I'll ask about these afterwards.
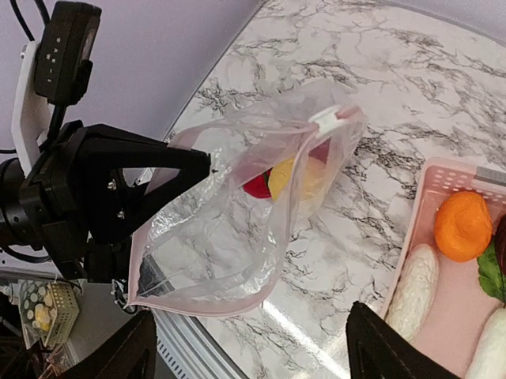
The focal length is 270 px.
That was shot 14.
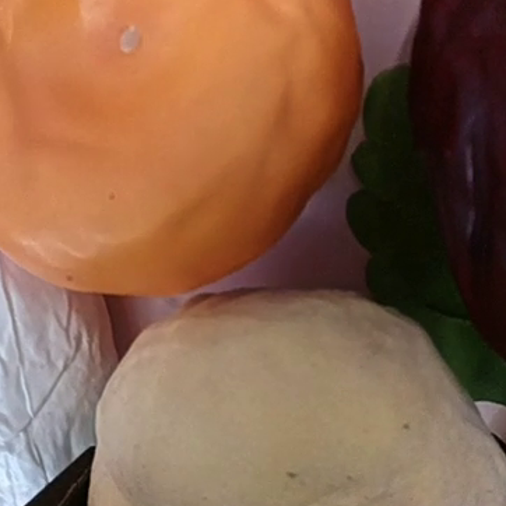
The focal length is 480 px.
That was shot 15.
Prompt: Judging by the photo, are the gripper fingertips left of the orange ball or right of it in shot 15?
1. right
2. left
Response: 1

